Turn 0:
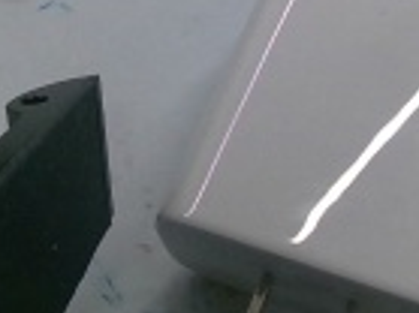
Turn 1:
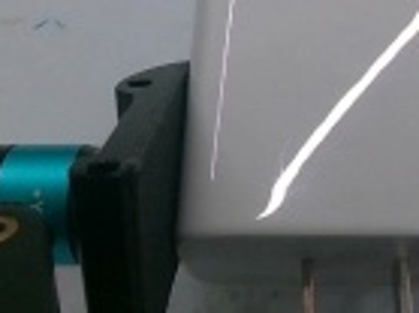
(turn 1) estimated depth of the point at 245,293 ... 111 mm
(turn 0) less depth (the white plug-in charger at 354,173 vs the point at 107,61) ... the white plug-in charger at 354,173
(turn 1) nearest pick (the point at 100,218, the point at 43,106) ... the point at 100,218
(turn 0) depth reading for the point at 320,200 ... 94 mm
